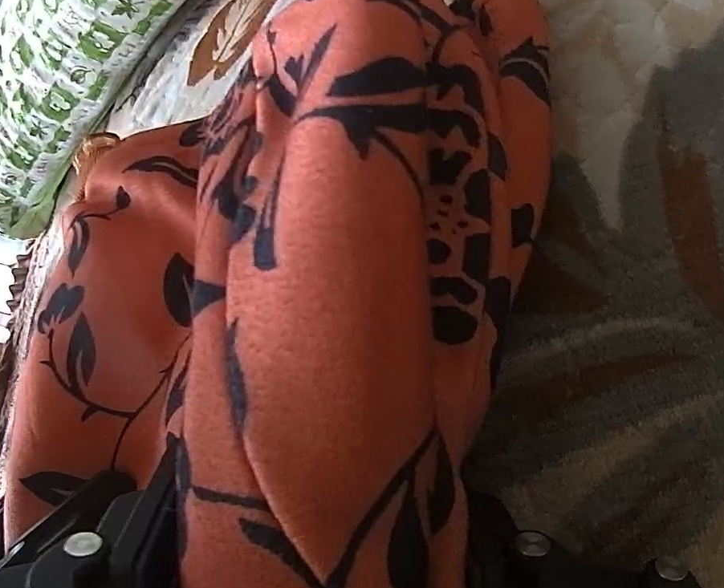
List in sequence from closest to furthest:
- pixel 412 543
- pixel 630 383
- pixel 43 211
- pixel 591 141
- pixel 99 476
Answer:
pixel 412 543 < pixel 630 383 < pixel 591 141 < pixel 99 476 < pixel 43 211

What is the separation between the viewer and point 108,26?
371 millimetres

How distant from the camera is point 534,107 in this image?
11.0 centimetres

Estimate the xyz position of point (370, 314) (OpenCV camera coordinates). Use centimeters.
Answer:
(0.1, 0.3, 7.2)

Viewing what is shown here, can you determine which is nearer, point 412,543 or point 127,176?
point 412,543

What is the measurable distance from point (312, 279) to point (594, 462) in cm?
7.5

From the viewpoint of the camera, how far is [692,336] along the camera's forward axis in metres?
0.091

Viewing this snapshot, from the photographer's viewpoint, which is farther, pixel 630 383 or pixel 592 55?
pixel 592 55

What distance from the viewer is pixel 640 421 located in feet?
0.305

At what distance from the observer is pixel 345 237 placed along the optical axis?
75 mm

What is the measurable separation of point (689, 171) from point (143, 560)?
0.144m

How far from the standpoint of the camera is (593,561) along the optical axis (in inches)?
3.46

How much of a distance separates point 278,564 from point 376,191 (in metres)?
0.059

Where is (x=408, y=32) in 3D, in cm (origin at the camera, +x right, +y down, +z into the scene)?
(1.1, -5.3, 9.0)

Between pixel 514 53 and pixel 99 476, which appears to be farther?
pixel 99 476

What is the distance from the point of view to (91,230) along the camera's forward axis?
17.9 centimetres

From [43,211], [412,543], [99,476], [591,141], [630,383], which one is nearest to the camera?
[412,543]

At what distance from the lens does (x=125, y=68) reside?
0.422 meters

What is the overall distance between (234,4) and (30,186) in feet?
1.236

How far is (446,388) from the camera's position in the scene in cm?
8.3

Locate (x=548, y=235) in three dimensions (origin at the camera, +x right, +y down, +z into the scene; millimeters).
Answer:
(49, -15, 122)

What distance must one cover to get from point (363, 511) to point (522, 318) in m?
0.073
